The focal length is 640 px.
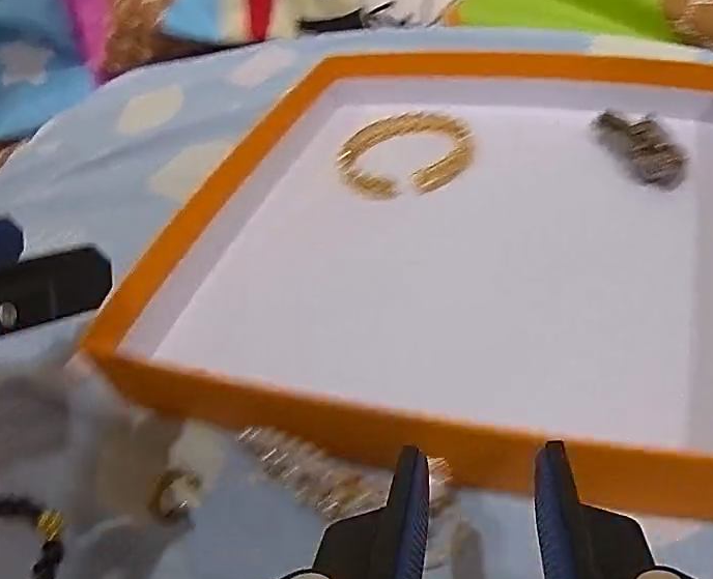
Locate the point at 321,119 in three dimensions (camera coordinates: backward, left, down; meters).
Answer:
(-0.325, 0.020, -0.087)

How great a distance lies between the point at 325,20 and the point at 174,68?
0.390ft

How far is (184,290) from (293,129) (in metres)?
0.103

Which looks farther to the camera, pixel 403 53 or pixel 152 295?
pixel 403 53

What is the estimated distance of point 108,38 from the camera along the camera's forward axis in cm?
57.0

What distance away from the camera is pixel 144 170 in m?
0.347

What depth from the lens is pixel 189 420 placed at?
20.8 cm

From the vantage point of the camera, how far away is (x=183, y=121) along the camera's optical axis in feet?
1.235

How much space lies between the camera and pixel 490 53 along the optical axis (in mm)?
291

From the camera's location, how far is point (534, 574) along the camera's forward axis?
0.470ft

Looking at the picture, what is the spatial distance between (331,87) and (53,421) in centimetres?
21.3

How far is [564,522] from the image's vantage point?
0.088m

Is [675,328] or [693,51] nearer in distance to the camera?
[675,328]

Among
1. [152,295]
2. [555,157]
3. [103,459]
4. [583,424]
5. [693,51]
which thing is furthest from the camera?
[693,51]

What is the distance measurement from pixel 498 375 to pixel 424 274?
0.054 meters

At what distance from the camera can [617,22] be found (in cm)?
37.3

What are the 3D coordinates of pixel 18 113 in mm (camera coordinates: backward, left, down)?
(-592, 363, -182)

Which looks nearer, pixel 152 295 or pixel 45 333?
pixel 152 295

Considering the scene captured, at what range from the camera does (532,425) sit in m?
0.176

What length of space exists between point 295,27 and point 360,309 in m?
0.328

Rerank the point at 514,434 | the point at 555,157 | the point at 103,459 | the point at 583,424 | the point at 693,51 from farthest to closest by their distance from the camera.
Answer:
the point at 693,51, the point at 555,157, the point at 103,459, the point at 583,424, the point at 514,434

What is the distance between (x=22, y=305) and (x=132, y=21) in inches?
18.95

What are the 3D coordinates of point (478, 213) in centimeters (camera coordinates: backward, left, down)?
(-24.9, -4.8, -3.0)
